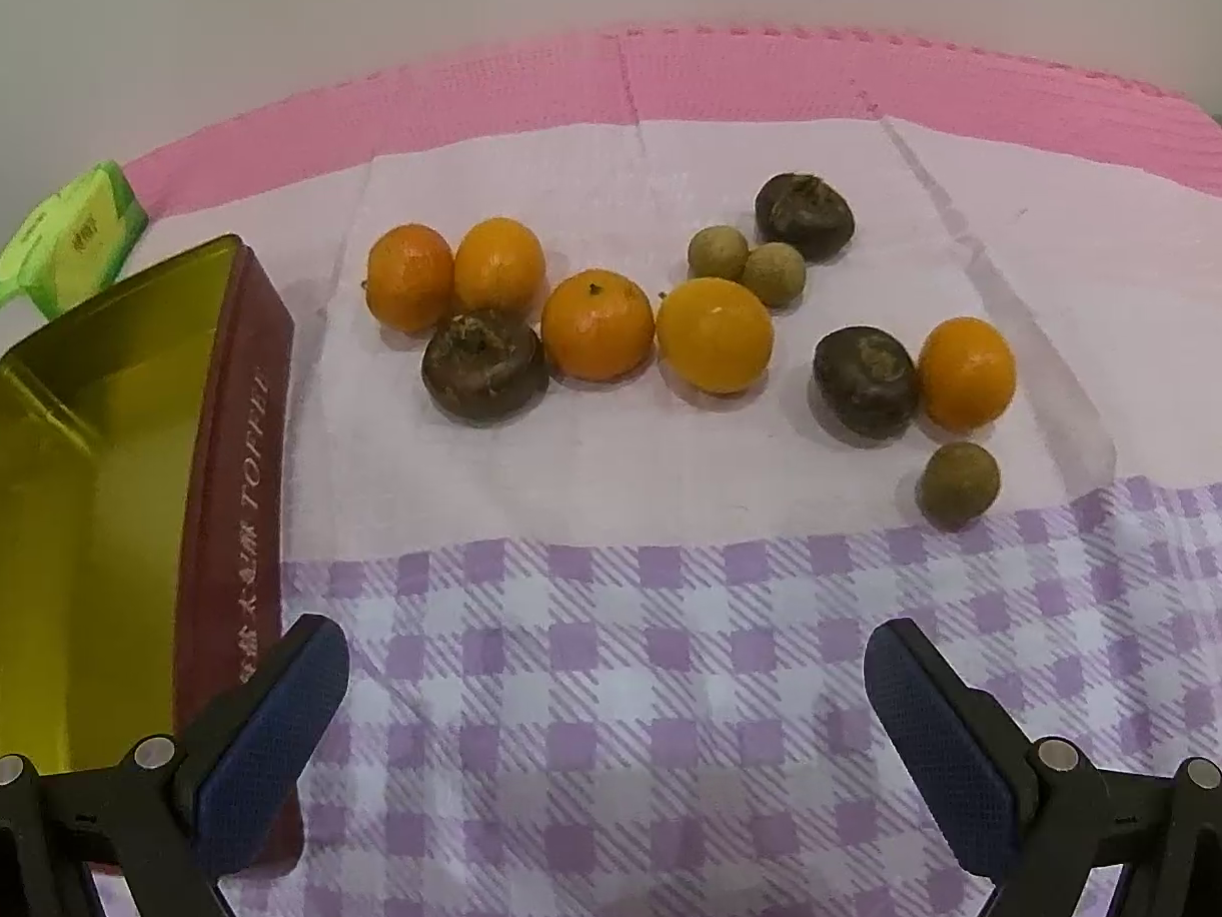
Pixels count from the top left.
Could you tell me whether the dark brown round mangosteen located at [481, 356] would fit into a gap 1 in wide? True or false?
false
